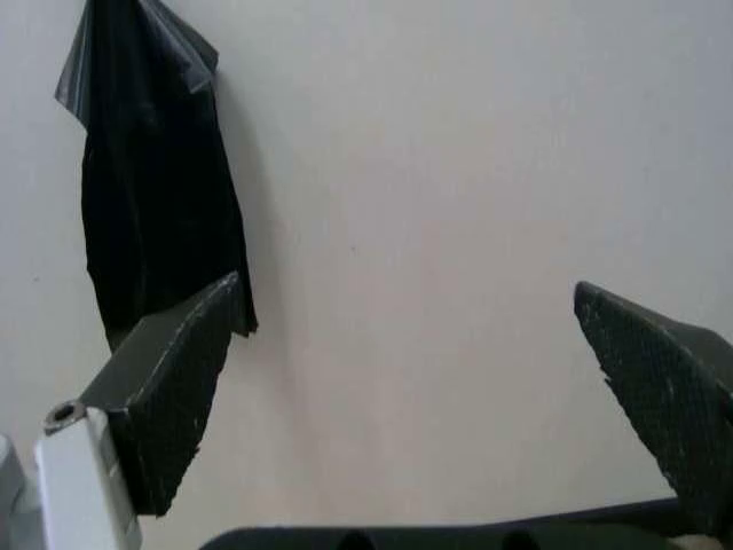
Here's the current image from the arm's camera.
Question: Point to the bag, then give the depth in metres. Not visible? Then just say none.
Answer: [155, 195], 0.461 meters

